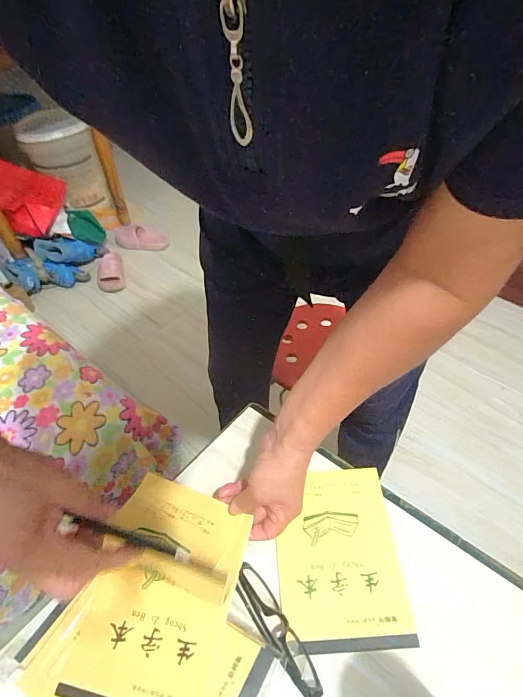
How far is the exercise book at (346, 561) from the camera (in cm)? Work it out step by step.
Opposite edges: (311, 472), (357, 650)
Actual span ≈ 20.2 cm
Span in pixels = √((357 - 311)² + (650 - 472)²) = 184 px
Focal length ≈ 390 px
Depth = focal length · actual span / span in pixels = 390 · 20.2 / 184 = 42.8 cm
